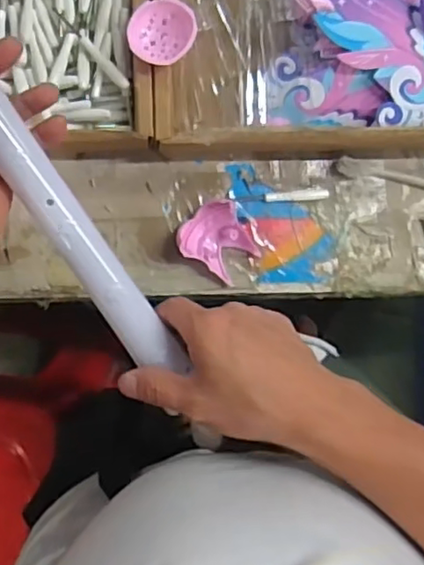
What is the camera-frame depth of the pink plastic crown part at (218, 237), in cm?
50.0
